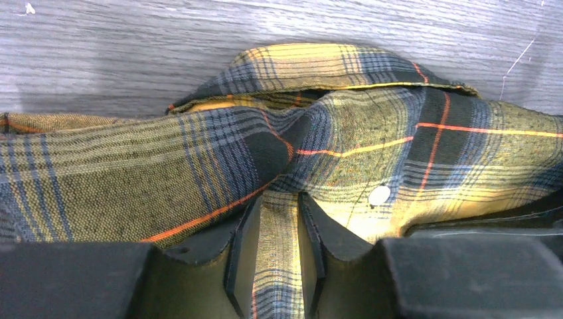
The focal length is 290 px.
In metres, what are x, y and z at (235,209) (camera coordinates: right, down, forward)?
(-0.016, 0.017, 0.102)

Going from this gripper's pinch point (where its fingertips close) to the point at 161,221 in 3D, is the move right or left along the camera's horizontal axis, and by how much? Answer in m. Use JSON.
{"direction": "left", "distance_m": 0.035}

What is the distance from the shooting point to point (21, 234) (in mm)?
80

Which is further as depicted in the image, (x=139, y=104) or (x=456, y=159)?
(x=456, y=159)

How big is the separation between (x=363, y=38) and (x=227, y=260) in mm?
134

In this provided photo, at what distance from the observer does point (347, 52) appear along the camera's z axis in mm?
145

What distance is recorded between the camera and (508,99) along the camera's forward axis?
0.209 m

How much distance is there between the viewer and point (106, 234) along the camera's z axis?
0.278 feet

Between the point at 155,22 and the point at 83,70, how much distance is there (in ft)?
0.114

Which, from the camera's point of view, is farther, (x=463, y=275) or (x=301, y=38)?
(x=301, y=38)

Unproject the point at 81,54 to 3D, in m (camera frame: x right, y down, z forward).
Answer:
(-0.080, -0.043, 0.113)

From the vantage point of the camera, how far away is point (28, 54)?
0.353 ft

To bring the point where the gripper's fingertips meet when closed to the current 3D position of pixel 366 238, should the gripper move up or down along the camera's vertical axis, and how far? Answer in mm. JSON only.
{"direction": "down", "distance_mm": 30}

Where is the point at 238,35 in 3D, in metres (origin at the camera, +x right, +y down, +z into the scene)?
(-0.019, -0.057, 0.130)

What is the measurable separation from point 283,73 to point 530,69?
0.193 meters

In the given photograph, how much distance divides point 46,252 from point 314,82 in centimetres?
12.5

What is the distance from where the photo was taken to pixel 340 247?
0.245 ft

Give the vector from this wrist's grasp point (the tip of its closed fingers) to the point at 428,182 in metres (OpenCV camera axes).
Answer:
(0.086, -0.006, 0.012)

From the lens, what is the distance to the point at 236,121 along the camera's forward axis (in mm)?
105

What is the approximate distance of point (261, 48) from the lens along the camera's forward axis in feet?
0.441

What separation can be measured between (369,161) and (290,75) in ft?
0.183

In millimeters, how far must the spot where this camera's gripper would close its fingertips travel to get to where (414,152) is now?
76

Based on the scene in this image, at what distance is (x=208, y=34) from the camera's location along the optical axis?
4.96 inches

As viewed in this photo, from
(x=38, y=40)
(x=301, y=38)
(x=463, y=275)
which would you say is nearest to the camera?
(x=463, y=275)

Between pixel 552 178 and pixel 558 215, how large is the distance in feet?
0.101

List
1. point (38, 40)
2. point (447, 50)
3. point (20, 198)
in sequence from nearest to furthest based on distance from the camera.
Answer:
point (20, 198), point (38, 40), point (447, 50)
